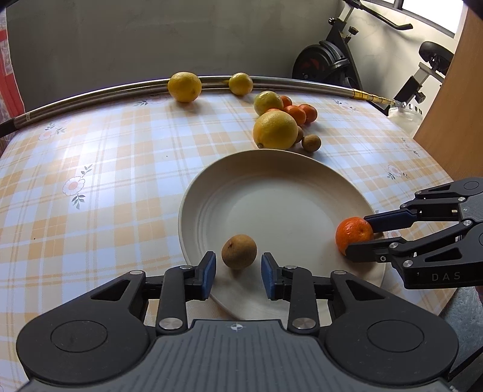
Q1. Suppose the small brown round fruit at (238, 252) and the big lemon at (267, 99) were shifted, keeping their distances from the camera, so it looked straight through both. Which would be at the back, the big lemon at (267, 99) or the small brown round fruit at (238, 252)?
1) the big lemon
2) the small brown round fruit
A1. 1

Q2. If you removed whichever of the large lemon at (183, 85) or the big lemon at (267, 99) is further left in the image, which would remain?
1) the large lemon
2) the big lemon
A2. 2

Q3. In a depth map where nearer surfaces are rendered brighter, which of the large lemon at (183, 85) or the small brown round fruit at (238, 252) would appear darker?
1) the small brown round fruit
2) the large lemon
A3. 2

